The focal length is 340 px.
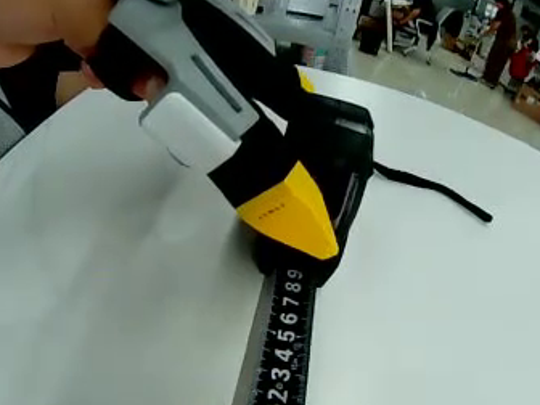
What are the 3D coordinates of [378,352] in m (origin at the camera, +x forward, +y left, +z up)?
(0.154, -0.055, -0.075)

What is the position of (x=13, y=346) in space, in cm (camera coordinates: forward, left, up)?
(12.6, 13.3, -6.7)

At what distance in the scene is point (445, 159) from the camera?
32.0cm

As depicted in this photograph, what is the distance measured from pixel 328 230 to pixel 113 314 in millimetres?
113

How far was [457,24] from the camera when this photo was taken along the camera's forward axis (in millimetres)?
3771

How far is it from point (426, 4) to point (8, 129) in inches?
172.58

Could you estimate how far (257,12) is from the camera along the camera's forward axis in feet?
3.14

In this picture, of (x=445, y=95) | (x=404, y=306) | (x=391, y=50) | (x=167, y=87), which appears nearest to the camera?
(x=167, y=87)

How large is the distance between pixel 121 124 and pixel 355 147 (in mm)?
229

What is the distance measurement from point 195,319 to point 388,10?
4040 millimetres

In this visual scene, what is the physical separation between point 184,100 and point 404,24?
4.22 m

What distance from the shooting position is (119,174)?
23.5cm

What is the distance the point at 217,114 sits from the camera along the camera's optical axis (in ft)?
0.37

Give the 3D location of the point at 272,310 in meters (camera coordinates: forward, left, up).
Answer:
(0.151, -0.001, -0.050)

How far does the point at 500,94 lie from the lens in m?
3.75

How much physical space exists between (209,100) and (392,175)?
7.86 inches

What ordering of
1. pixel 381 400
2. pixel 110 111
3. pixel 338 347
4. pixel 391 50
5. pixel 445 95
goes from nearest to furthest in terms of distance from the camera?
1. pixel 381 400
2. pixel 338 347
3. pixel 110 111
4. pixel 445 95
5. pixel 391 50

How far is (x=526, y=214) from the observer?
0.914 ft

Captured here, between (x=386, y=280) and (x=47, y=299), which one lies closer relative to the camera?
(x=47, y=299)

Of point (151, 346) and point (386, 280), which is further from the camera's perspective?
point (386, 280)

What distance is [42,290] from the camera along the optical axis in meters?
0.15

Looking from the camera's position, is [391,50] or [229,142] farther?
[391,50]

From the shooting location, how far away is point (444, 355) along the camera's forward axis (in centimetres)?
15.5
